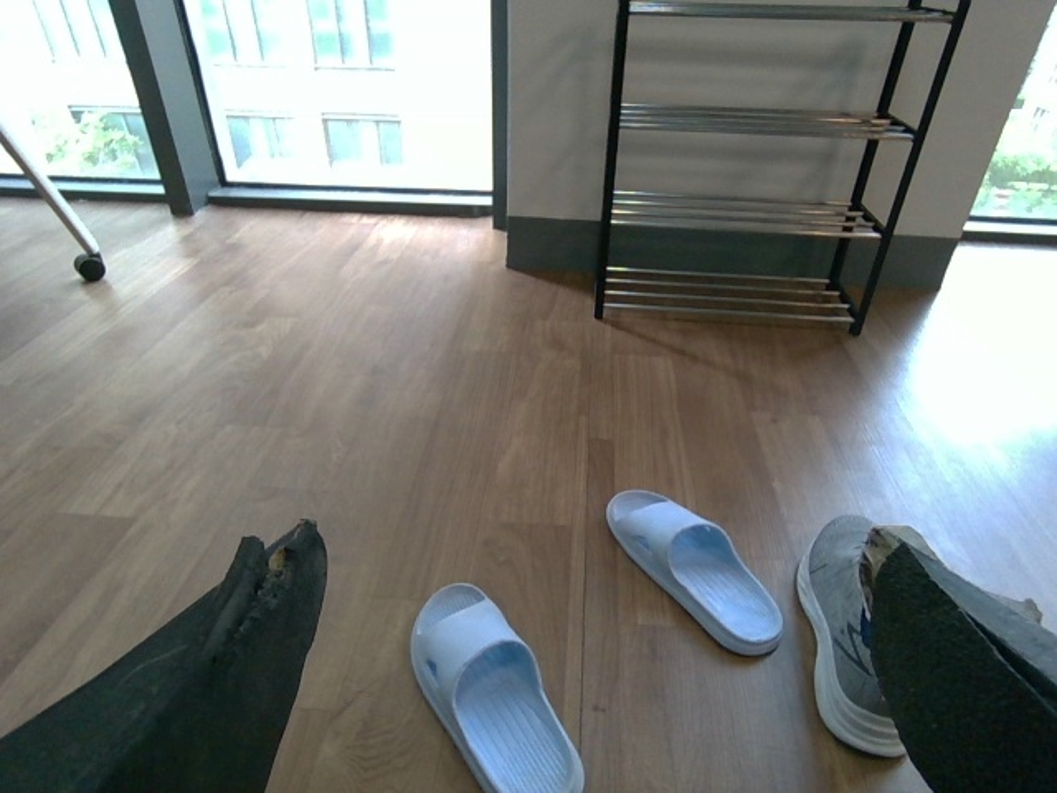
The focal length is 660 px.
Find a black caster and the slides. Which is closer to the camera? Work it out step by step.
Black caster: pixel (88, 263), depth ≈ 144.3 cm
Slides: pixel (494, 696), depth ≈ 58.1 cm
Comparison: 58.1 < 144.3
Closer: slides
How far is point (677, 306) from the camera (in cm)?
130.9
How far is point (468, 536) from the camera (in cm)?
78.0
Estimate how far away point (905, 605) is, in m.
0.087
